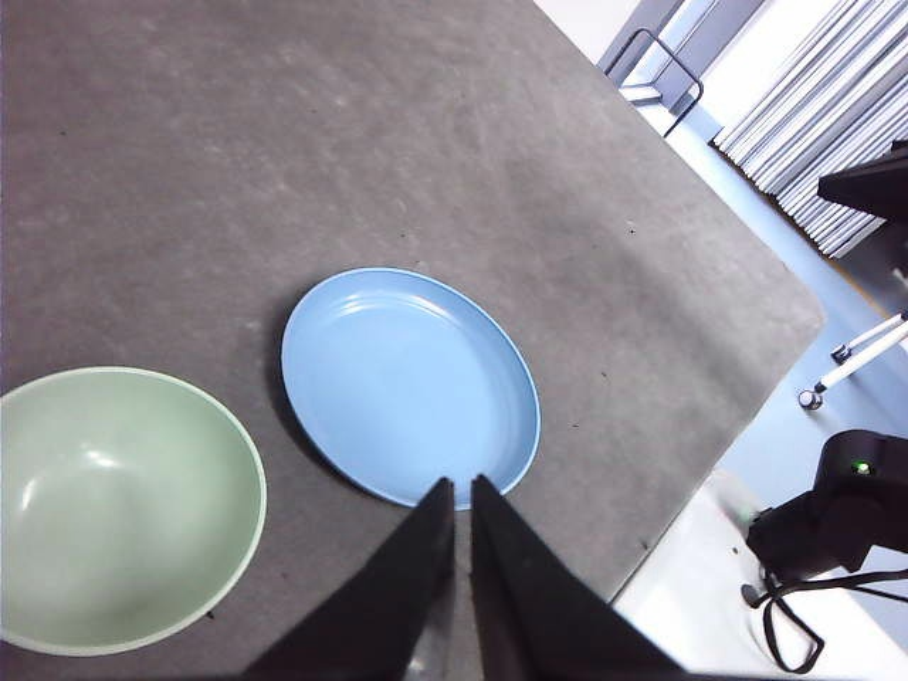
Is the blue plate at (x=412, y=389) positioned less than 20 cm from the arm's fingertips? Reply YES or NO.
NO
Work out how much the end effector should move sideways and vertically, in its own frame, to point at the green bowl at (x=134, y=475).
left 18.3 cm, down 12.4 cm
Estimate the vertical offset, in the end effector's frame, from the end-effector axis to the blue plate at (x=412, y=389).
down 13.1 cm
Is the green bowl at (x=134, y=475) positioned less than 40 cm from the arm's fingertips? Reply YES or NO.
YES
